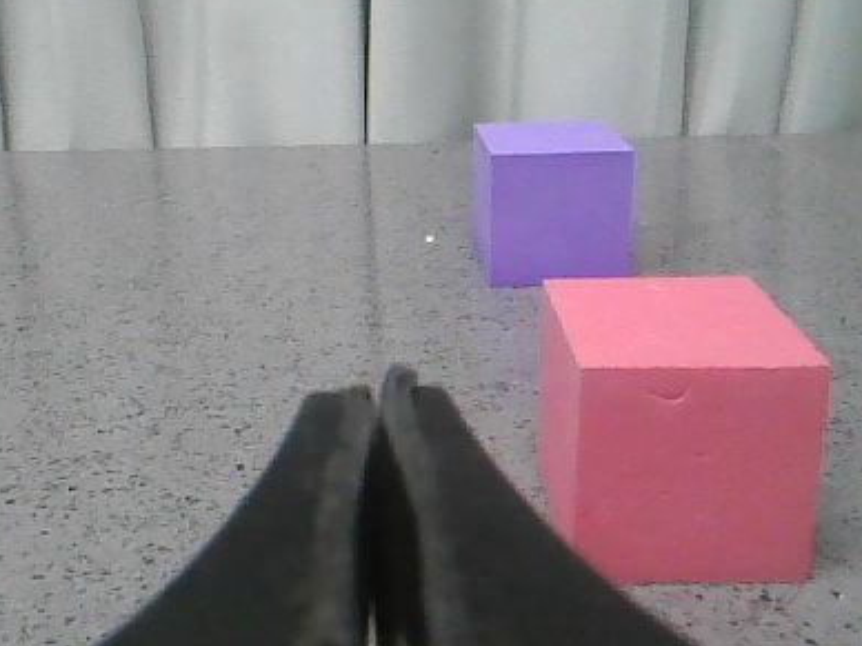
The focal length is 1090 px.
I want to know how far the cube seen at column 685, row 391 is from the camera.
260 mm
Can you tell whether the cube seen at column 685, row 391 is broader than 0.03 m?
yep
